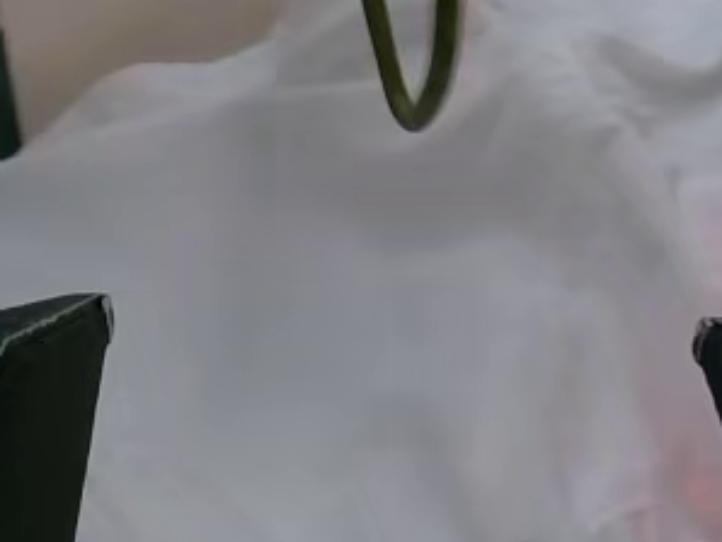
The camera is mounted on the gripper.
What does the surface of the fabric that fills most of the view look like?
It looks softly wrinkled, with loose folds and no clear printed pattern.
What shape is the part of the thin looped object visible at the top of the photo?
A narrow U or V shape
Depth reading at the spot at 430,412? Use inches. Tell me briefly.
Estimated at 10.6 inches.
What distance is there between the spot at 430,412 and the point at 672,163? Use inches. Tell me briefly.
4.5 inches or so.
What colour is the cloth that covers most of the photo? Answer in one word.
White
